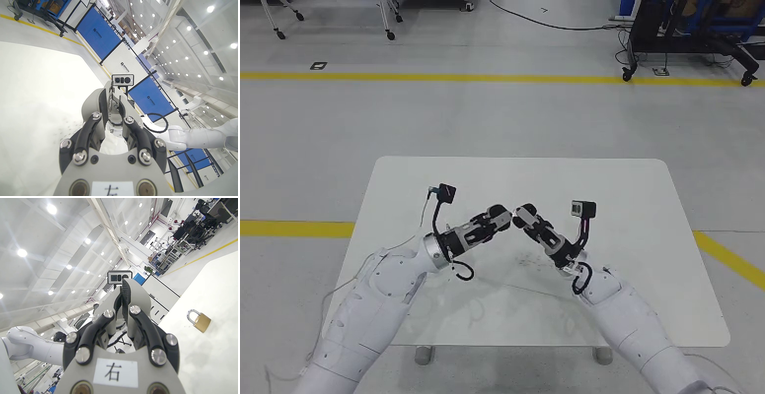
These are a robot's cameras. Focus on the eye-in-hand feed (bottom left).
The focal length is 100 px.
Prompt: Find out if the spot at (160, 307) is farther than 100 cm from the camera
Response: yep

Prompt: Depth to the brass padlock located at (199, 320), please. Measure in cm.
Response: about 28.4 cm

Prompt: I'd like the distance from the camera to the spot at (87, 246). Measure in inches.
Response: about 150.6 in

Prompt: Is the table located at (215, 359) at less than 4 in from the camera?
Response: nope

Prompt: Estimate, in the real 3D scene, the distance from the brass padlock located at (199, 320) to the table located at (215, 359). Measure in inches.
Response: about 4.2 in

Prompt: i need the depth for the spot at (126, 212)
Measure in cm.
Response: about 384.7 cm

